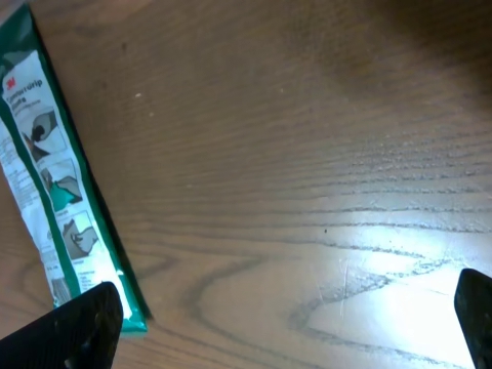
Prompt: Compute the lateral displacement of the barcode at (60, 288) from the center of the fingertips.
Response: My estimate is 22.3 centimetres left.

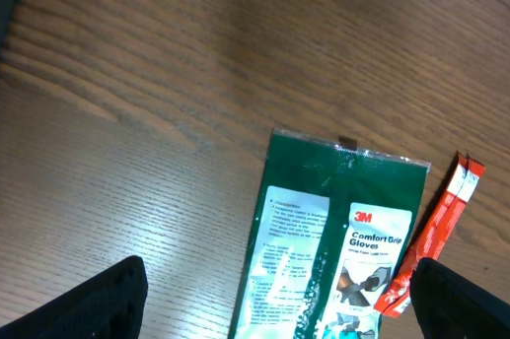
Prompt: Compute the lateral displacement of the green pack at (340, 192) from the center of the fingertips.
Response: My estimate is 5.2 centimetres right.

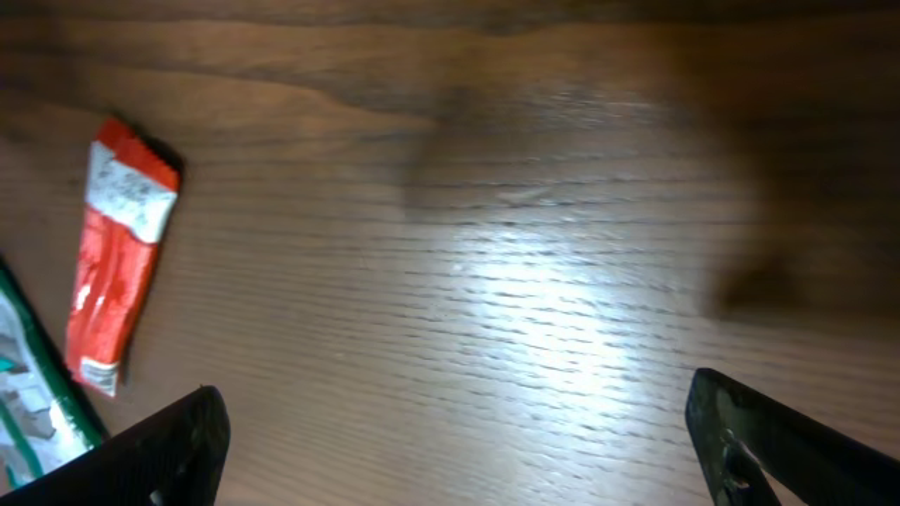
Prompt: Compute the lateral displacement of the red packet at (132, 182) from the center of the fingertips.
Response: My estimate is 11.0 centimetres left.

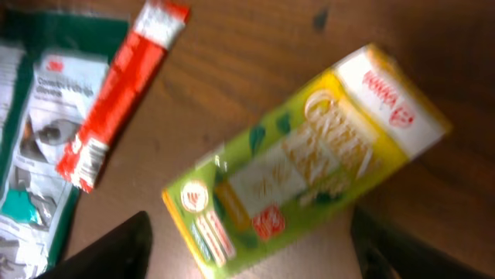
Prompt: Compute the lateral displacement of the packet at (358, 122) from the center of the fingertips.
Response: My estimate is 5.3 centimetres right.

